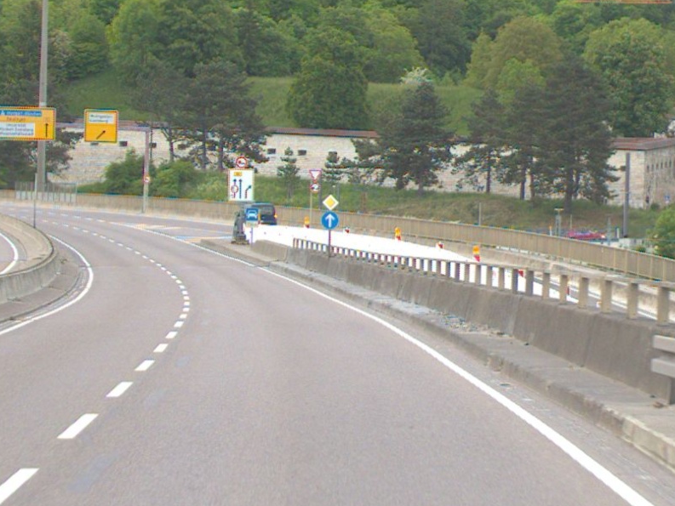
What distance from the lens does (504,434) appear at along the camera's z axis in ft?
75.0

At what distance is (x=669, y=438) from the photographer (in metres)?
21.0

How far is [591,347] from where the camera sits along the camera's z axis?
3356cm

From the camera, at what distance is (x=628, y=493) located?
1784 centimetres

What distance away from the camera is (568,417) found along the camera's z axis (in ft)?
82.2

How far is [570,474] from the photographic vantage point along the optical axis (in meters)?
19.2

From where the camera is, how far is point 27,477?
18.7 metres

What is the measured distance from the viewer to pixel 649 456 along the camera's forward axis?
2065cm

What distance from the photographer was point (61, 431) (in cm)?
2311
